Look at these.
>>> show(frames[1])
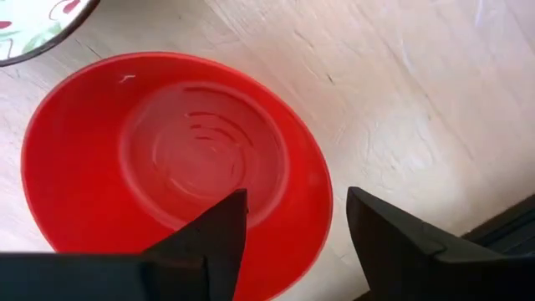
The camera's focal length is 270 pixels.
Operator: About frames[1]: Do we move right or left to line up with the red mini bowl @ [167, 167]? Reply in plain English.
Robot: Confirmed: left.
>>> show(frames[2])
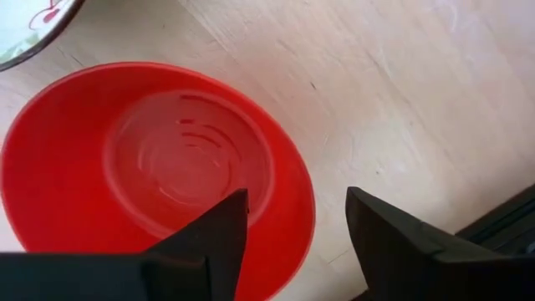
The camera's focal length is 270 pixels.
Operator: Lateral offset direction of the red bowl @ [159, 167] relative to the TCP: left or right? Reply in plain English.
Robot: Confirmed: left.
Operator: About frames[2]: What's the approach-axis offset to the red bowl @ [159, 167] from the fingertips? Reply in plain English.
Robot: 3.8 centimeters.
